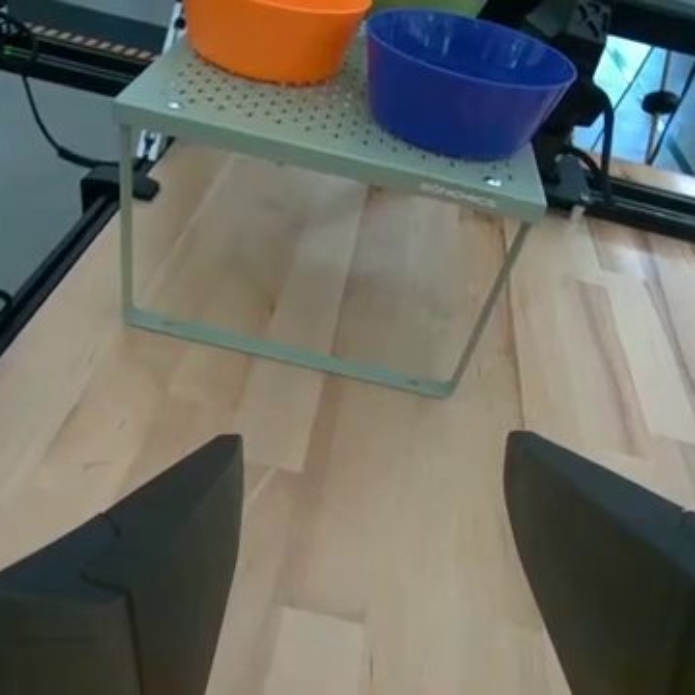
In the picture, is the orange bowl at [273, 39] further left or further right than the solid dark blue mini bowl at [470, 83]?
Left
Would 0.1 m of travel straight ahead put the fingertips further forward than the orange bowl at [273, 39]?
No
